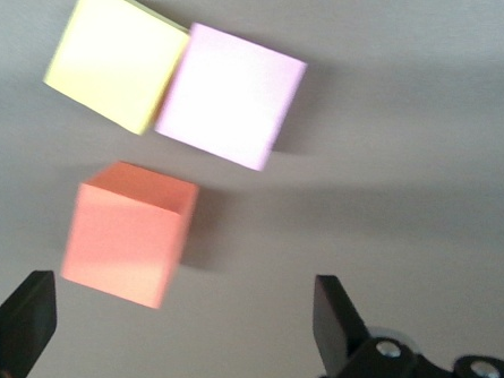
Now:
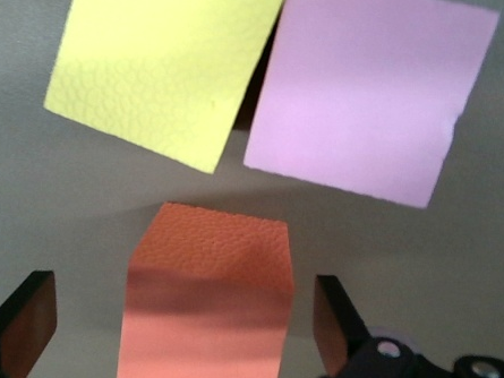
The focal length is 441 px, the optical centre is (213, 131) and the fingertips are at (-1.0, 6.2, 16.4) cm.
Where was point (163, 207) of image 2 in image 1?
[115, 163]
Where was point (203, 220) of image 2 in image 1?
[138, 173]
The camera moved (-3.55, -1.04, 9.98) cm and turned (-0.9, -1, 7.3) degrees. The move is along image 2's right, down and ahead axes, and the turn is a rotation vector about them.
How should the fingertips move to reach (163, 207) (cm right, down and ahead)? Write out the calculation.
Same point in image 1: (115, 163)
Lens distortion: small
With the camera's turn undone = (115, 163) rotated by (0.9, 1, -7.3) degrees = (128, 168)
Disparity in y = 168 − 207 = -39 px
Pixels from centre = 168 − 131 = 37 px
Depth = (focal length × move down − pixels from centre × move ahead) ÷ disparity = (441 × (-1.04) − 37 × 9.98) ÷ (-39) = (-458.64 − 369.26) ÷ (-39) = -827.9 ÷ (-39) = 21.2 cm
Right of the camera = (x − centre x) × depth ÷ focal length = (163 − 213) × 21.2 ÷ 441 = -2.4 cm
Down from the camera = (y − centre y) × depth ÷ focal length = (207 − 131) × 21.2 ÷ 441 = 3.7 cm
Offset = (right, down, depth) − fingertips = (-2.4, 3.7, 21.2) − (-1.0, 6.2, 16.4) = (-1.4, -2.5, 4.8) cm
Is that point where the fingertips would close? no
